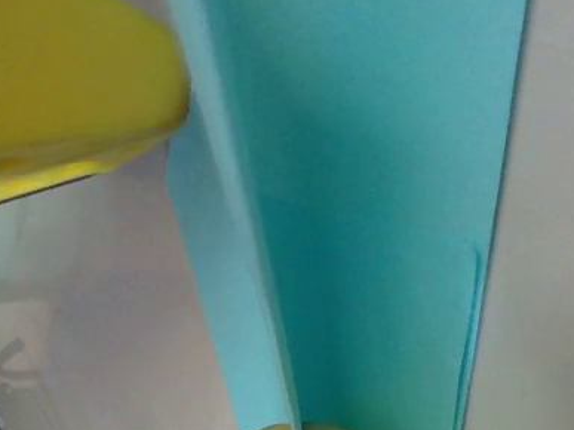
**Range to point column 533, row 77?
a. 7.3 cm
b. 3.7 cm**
a. 7.3 cm

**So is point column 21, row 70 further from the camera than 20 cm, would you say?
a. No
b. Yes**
a. No

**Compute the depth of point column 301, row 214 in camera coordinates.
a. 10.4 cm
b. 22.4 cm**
a. 10.4 cm

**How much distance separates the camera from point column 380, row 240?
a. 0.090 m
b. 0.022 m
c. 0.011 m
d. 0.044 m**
a. 0.090 m

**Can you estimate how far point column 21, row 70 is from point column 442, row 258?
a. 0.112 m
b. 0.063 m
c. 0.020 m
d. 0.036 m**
b. 0.063 m

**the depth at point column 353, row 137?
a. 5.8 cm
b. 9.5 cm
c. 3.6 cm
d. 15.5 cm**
b. 9.5 cm

